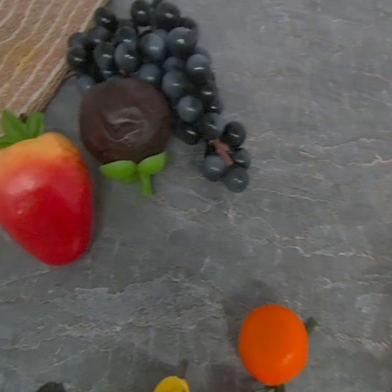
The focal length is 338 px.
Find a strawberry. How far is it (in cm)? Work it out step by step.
Position in the image: (39, 196)
Edges: (37, 112), (37, 259)
Apparent size = 259 - 112 = 147 px
True size ~ 8.7 cm
Depth = focal length * true size / apparent size = 338 * 8.7 / 147 = 20.0 cm
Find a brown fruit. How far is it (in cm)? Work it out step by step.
Position in the image: (125, 120)
Edges: (78, 120), (173, 119)
Apparent size = sqrt((173 - 78)**2 + (120 - 119)**2) = 95 px
True size ~ 6.0 cm
Depth = focal length * true size / apparent size = 338 * 6.0 / 95 = 21.3 cm
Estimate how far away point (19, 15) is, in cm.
28.1
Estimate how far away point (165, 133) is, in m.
0.23
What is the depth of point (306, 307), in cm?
24.1
